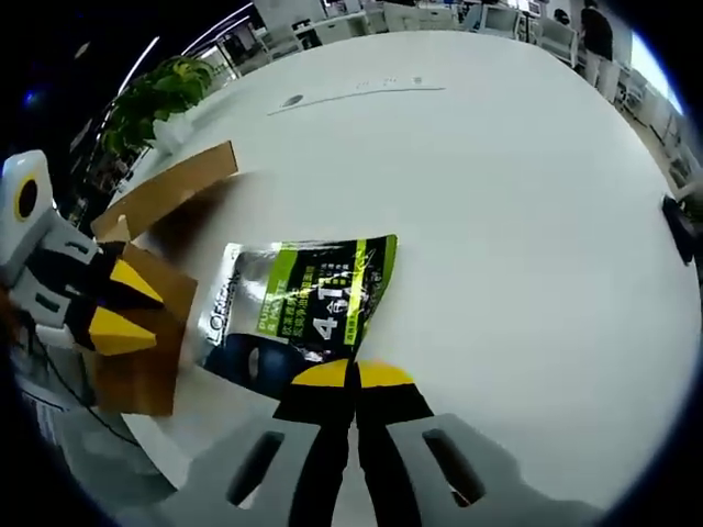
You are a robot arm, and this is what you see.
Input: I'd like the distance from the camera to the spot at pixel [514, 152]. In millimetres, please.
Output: 164 millimetres
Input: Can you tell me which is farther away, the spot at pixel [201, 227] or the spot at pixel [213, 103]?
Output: the spot at pixel [213, 103]
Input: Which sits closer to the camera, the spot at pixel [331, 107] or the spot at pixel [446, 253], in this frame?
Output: the spot at pixel [446, 253]
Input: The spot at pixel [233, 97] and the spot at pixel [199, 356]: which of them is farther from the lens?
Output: the spot at pixel [233, 97]
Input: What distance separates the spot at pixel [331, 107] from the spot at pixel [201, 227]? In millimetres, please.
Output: 236 millimetres
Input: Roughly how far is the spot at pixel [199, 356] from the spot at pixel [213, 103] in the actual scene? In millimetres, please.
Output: 888 millimetres
